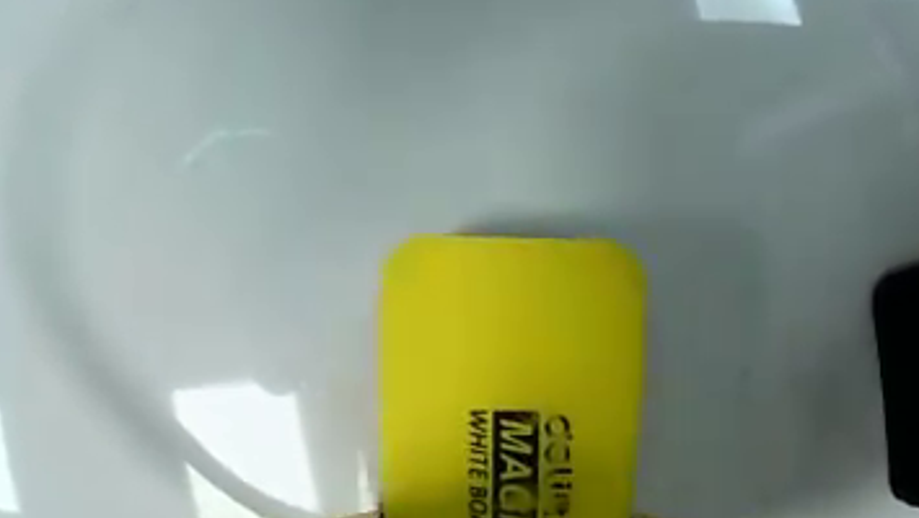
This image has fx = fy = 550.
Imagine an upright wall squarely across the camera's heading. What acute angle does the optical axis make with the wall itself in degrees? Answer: around 7°
